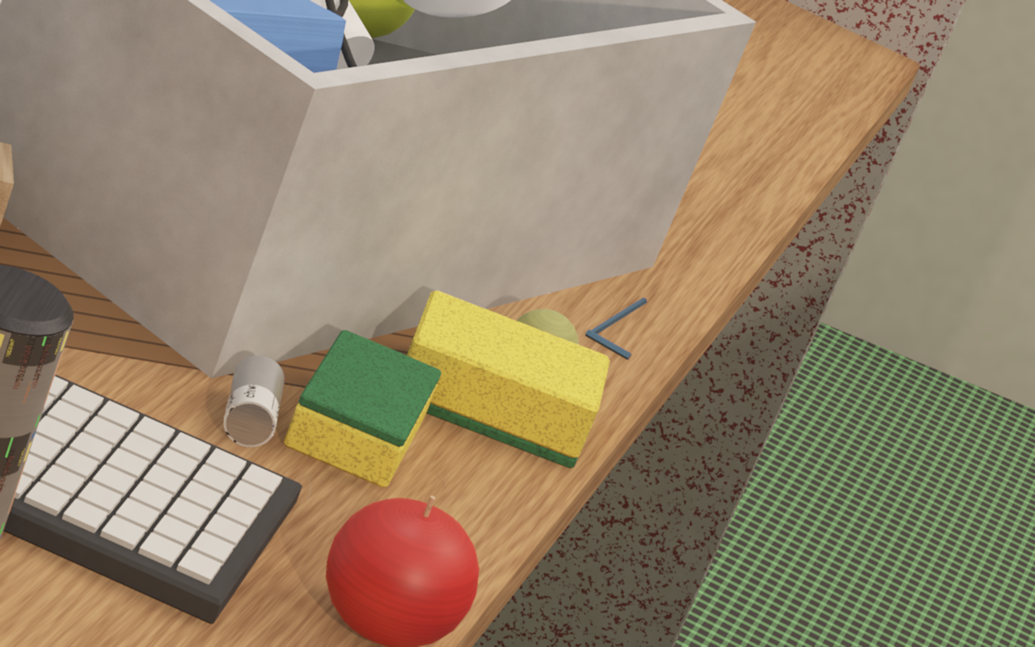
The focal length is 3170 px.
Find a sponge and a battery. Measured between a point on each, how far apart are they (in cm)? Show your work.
Sponge: at (362, 408), depth ≈ 158.2 cm
Battery: at (254, 401), depth ≈ 156.1 cm
Offset across the image ≈ 5.3 cm
Depth offset = 158.2 - 156.1 = 2.1 cm
Straight-line distance = sqrt(offset across the image^2 + depth offset^2) = sqrt(5.3^2 + 2.1^2) = 5.7 cm
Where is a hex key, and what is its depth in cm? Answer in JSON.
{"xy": [609, 323], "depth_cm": 183.6}
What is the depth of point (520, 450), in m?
1.670
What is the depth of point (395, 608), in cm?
142.5
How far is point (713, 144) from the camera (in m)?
2.147
